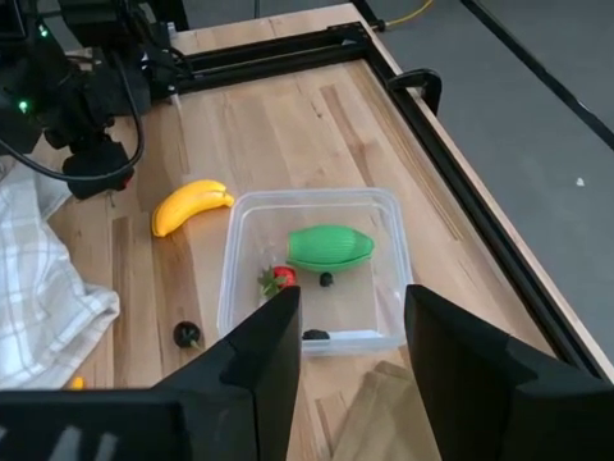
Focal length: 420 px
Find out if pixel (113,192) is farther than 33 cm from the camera Yes.
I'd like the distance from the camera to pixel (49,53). 35.5 cm.
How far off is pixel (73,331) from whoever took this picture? 39.3 cm.
